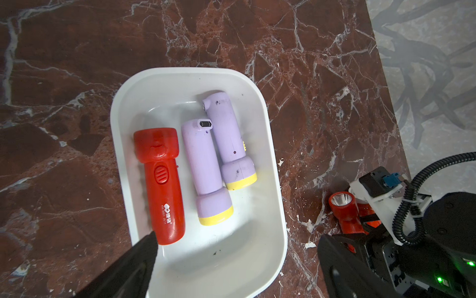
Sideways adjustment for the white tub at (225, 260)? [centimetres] left 1.6 cm
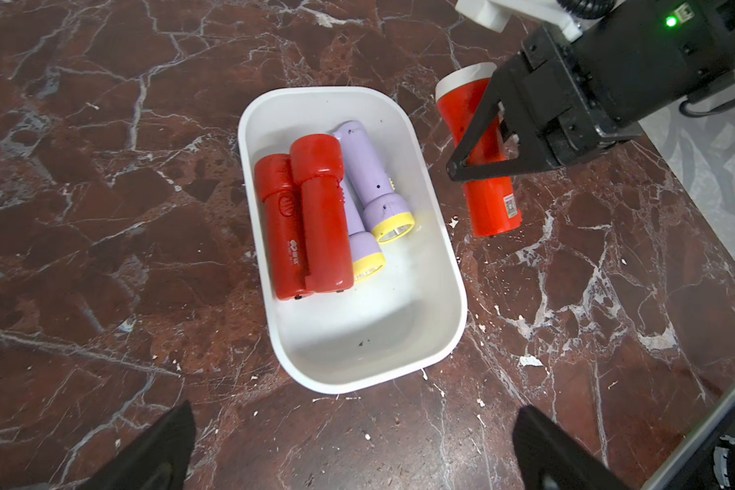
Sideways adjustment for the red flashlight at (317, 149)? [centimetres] left 3.0 cm
